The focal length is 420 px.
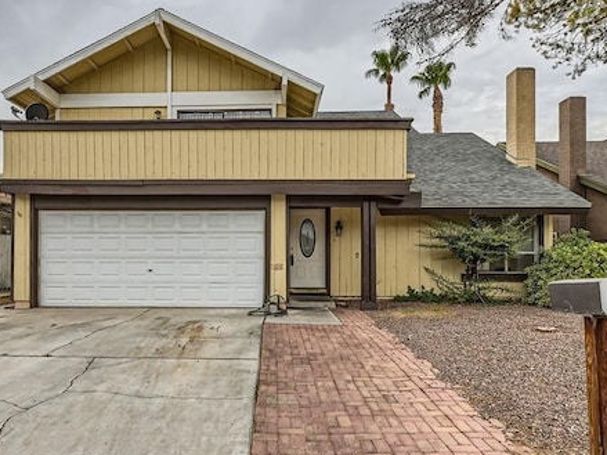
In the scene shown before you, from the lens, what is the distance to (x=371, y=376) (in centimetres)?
479

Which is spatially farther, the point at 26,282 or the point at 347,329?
the point at 26,282

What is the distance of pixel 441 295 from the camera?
439 inches

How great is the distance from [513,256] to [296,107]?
6883 millimetres

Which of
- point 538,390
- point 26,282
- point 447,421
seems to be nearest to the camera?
point 447,421

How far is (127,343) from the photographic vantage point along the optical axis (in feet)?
19.5

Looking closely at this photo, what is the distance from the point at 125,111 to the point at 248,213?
177 inches

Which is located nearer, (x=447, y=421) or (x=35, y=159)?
(x=447, y=421)

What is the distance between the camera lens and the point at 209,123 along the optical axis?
887cm

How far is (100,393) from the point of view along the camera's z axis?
4121 millimetres

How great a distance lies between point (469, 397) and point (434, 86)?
69.4 feet

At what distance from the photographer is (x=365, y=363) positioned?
5306 mm

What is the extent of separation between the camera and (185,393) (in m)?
4.15

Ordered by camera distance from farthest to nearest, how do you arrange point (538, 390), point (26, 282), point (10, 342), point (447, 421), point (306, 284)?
point (306, 284)
point (26, 282)
point (10, 342)
point (538, 390)
point (447, 421)

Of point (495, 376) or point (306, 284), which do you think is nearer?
point (495, 376)

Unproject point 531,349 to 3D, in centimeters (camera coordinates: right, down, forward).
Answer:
(323, 173, 603)

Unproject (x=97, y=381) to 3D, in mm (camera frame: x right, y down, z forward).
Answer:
(-2226, 1656, 4452)

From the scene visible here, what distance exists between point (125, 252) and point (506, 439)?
317 inches

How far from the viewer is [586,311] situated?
2128mm

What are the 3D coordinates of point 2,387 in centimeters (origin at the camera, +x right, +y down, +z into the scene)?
(-313, 166, 425)

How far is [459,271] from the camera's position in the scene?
11.3 meters

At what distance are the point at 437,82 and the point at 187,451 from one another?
22.7 m

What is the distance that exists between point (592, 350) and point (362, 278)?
23.5 ft
